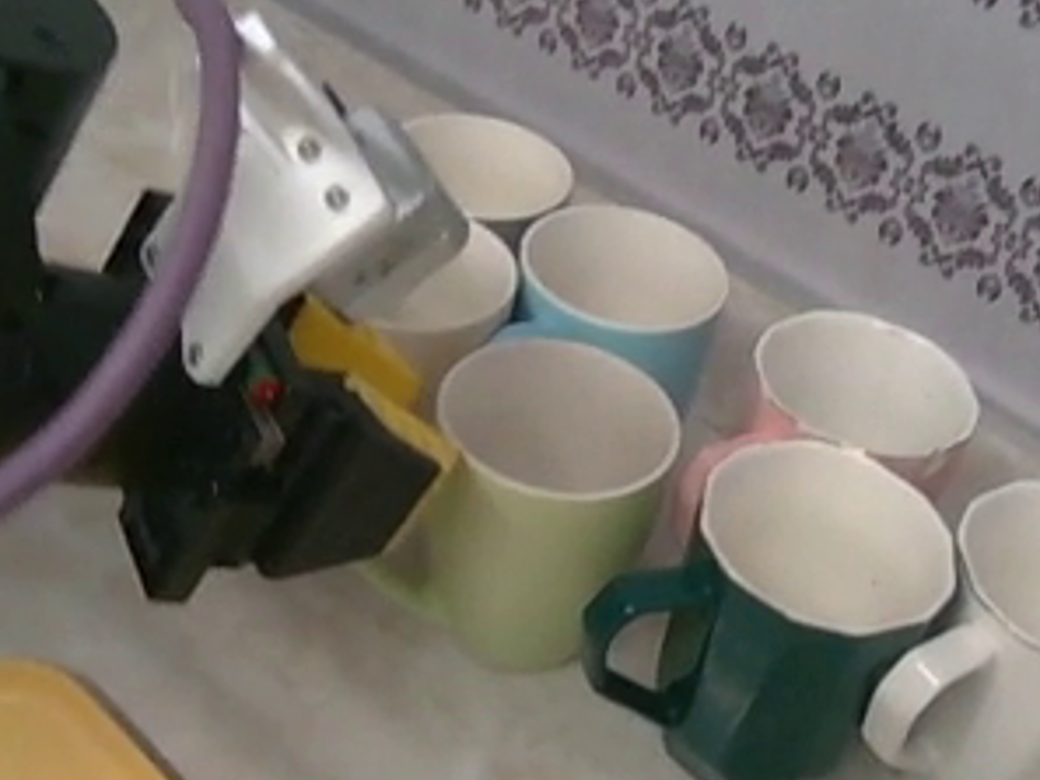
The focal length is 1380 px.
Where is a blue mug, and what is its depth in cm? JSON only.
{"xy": [621, 281], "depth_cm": 57.2}
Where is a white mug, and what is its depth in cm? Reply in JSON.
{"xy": [498, 169], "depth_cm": 59.7}
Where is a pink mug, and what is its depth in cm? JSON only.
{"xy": [849, 379], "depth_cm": 52.3}
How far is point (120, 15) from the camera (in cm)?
82.3
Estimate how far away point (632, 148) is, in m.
0.801
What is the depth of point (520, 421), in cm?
49.4
